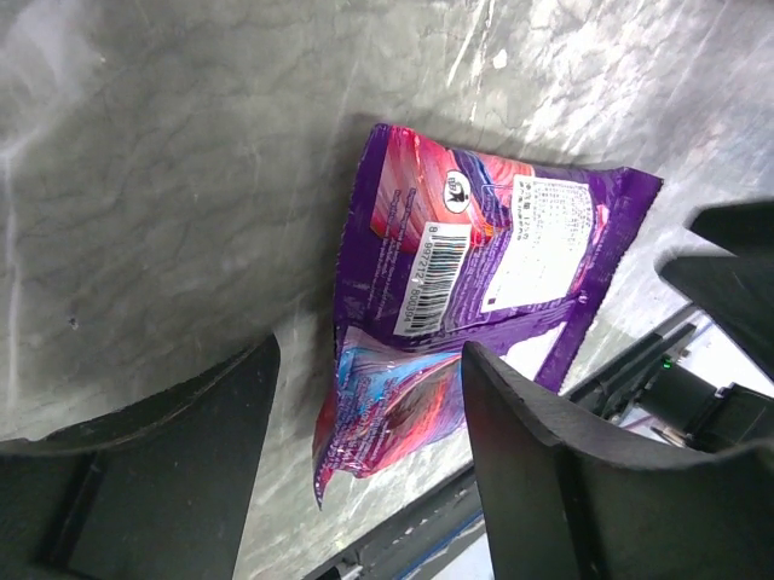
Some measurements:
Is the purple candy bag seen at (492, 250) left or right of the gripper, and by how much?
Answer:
right 4.0 cm
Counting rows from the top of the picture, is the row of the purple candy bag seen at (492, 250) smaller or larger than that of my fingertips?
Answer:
smaller
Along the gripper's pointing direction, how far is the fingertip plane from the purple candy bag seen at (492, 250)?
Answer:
~2.6 cm
